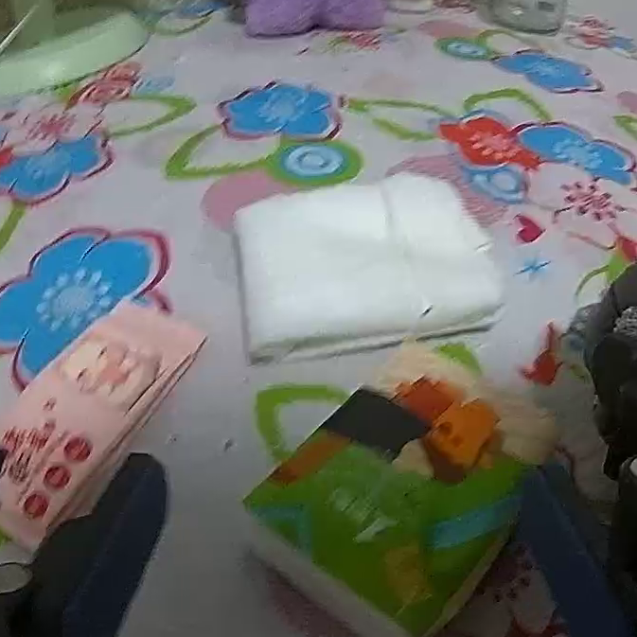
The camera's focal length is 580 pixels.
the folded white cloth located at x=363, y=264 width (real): 9.1 centimeters.
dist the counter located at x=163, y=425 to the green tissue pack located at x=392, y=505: 8.0 centimeters.
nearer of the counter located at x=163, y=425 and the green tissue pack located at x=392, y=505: The green tissue pack.
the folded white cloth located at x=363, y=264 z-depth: 19.4 centimeters.
